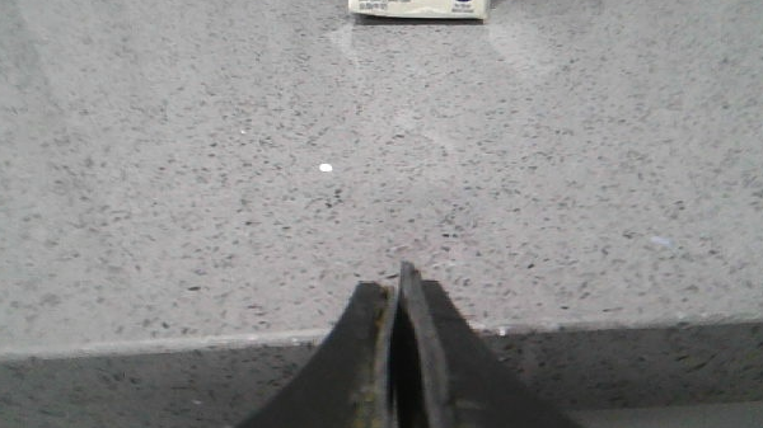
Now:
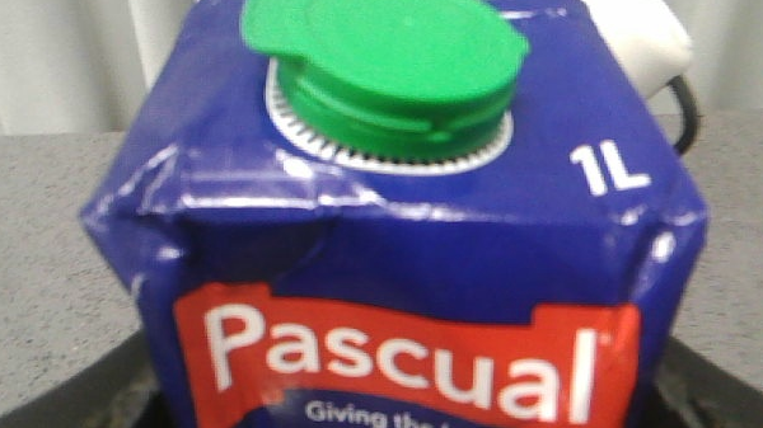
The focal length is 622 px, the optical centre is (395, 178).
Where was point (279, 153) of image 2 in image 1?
out of view
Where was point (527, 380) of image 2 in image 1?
out of view
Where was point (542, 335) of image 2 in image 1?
out of view
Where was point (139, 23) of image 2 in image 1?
out of view
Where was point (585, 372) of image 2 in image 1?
out of view
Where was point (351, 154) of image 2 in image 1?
out of view
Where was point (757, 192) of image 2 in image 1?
out of view
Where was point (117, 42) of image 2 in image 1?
out of view
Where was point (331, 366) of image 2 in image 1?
out of view
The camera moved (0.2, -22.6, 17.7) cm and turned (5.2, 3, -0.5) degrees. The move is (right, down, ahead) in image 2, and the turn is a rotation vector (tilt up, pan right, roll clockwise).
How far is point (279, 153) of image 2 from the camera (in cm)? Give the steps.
Match in image 1: out of view, so can't triangulate
Estimated depth ~ 6.2 cm
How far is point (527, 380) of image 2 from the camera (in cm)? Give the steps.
Match in image 1: out of view, so can't triangulate
Estimated depth ~ 6.6 cm
